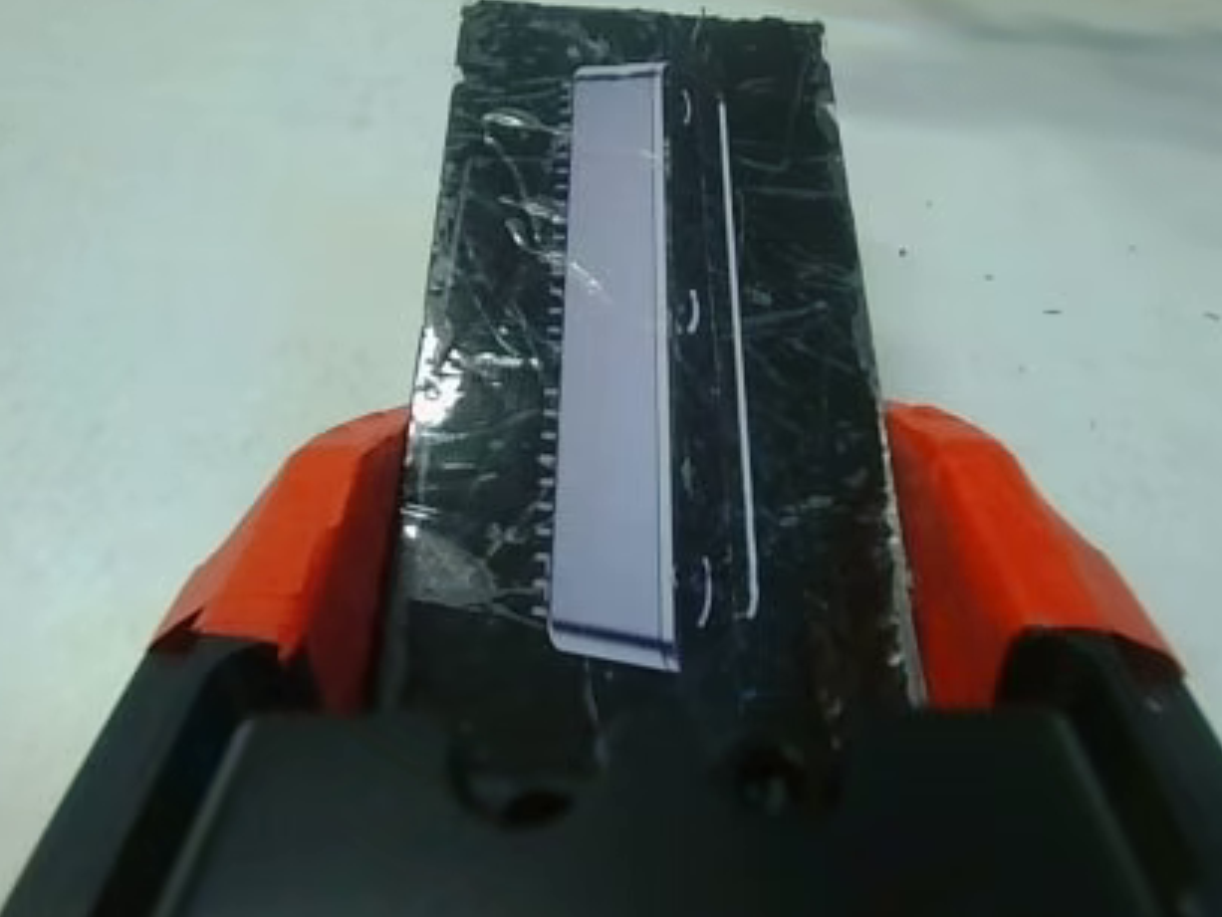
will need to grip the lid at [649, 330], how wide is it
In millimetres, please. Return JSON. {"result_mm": 59}
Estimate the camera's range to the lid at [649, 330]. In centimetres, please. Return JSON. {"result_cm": 11.8}
